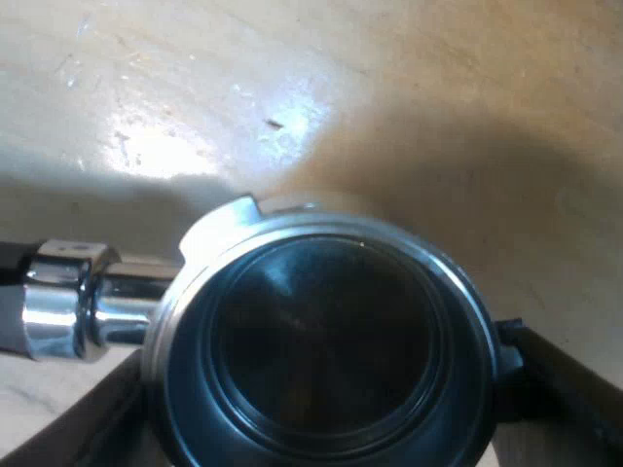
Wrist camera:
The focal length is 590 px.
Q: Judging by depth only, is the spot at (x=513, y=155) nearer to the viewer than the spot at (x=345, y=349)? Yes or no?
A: no
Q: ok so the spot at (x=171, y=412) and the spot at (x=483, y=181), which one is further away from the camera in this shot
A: the spot at (x=483, y=181)
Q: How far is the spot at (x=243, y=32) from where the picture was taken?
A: roughly 15.0 cm
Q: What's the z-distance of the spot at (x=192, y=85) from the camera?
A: roughly 15.5 cm
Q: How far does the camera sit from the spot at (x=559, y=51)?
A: roughly 14.3 cm
